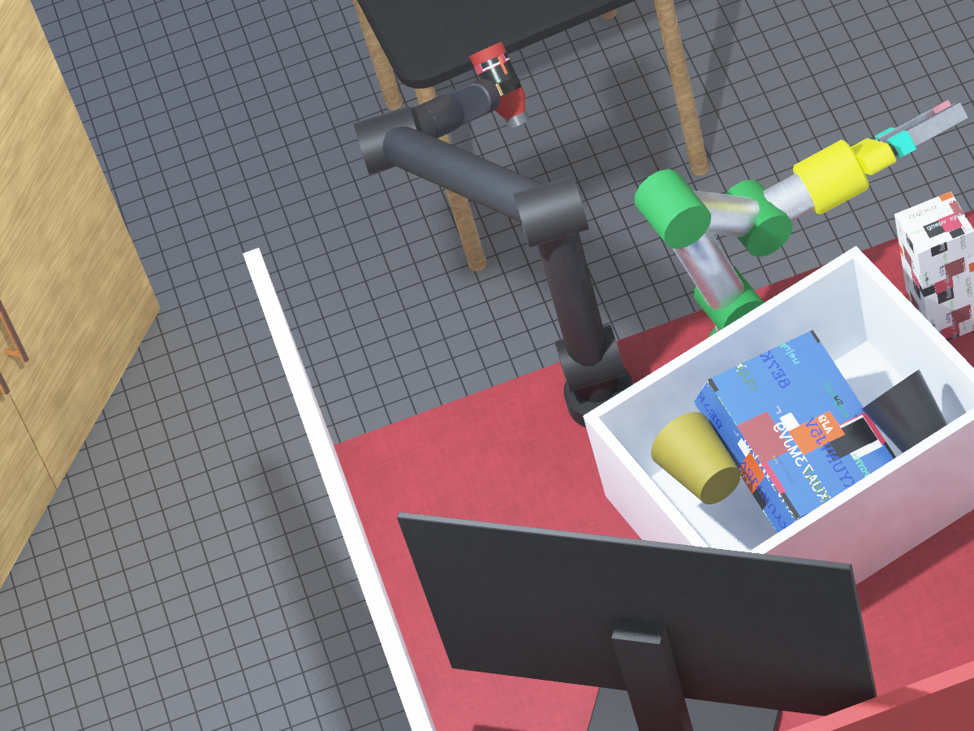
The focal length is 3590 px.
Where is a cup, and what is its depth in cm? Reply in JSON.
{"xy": [907, 413], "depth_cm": 421.9}
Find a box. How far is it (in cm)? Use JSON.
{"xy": [793, 428], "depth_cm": 424.2}
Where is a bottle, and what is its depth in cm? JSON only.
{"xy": [500, 71], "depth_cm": 460.7}
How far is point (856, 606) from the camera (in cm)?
382.8
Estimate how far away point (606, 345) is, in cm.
440.7
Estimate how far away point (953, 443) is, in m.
4.191
